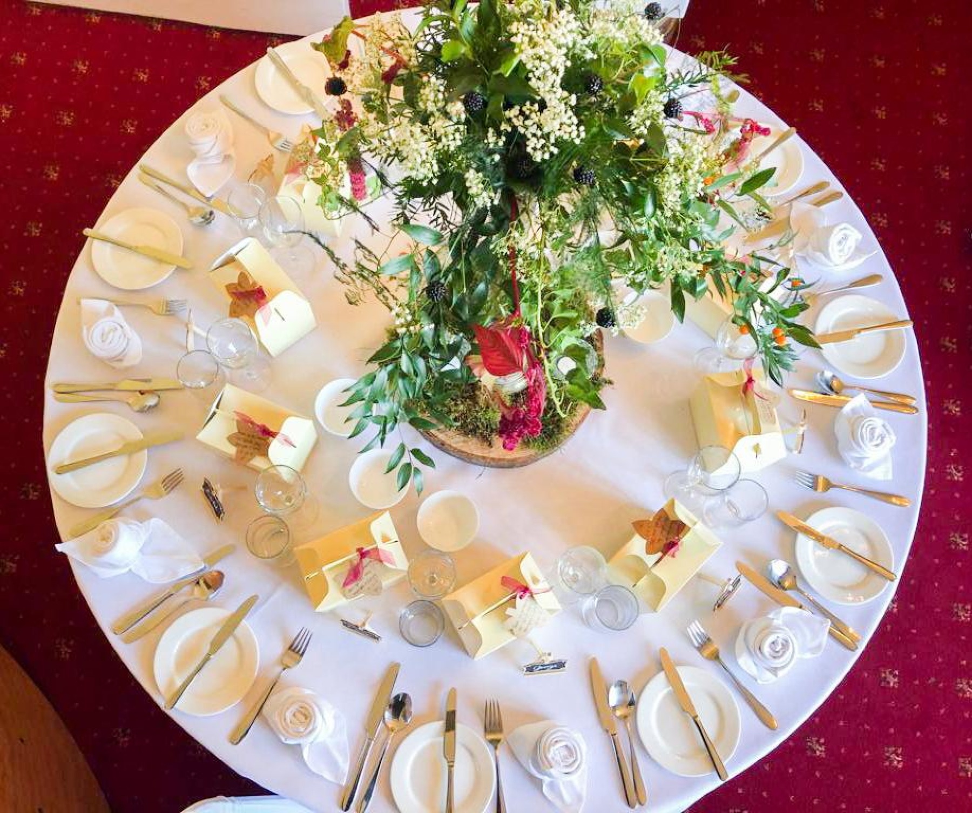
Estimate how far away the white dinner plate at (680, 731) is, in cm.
170.1
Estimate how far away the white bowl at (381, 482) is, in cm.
187.5
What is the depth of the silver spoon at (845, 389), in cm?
201.2
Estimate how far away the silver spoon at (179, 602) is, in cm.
173.5
